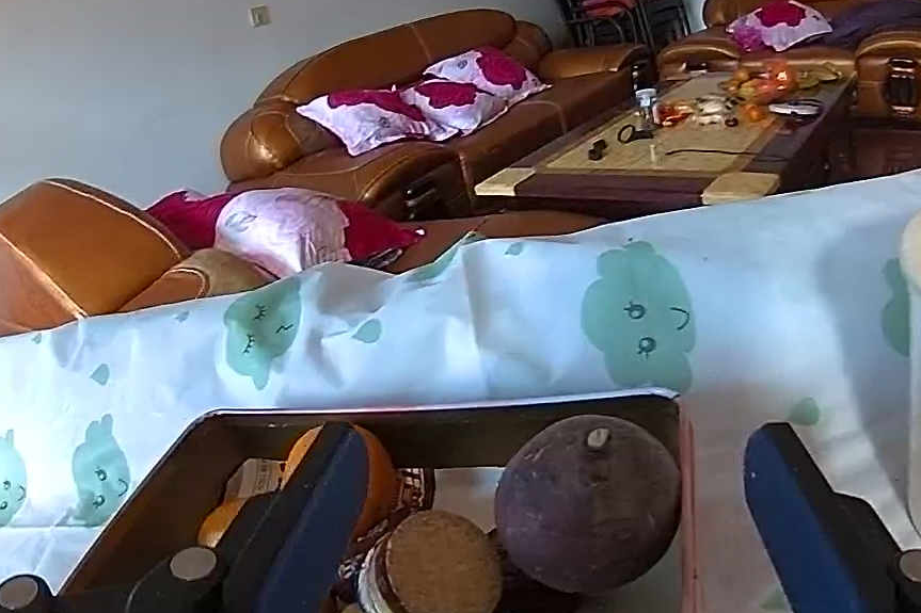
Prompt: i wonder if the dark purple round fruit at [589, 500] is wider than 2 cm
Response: yep

